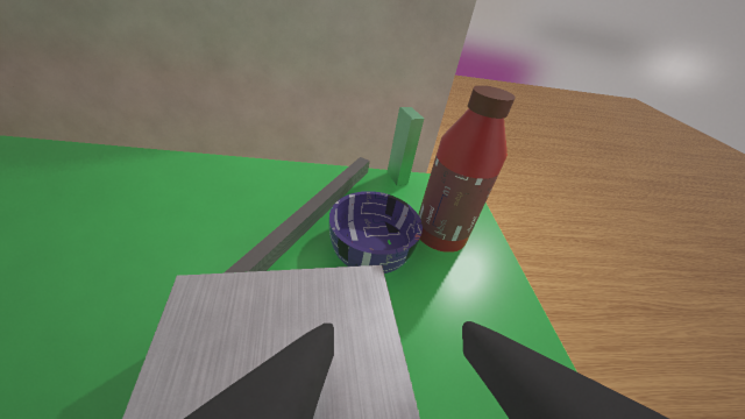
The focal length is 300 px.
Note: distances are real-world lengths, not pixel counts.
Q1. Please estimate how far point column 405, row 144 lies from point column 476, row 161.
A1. 0.114 m

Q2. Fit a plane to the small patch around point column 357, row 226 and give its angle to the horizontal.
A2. 1°

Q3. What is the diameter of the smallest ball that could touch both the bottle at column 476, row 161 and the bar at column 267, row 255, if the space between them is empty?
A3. 0.083 m

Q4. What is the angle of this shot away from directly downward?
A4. 51°

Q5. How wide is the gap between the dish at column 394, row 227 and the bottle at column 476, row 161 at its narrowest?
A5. 0.007 m

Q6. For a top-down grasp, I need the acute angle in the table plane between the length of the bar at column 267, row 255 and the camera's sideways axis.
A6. 64°

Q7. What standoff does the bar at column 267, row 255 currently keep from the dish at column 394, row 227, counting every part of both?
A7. 0.018 m

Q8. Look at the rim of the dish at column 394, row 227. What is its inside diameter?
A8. 0.073 m

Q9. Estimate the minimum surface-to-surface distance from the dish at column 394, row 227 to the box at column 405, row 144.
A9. 0.062 m

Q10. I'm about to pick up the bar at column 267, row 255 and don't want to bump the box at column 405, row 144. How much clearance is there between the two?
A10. 0.024 m

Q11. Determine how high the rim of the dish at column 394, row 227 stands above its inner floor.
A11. 0.028 m

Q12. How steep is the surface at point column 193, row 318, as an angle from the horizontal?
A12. 0°

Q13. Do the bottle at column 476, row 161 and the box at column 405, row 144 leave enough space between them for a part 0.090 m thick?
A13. no

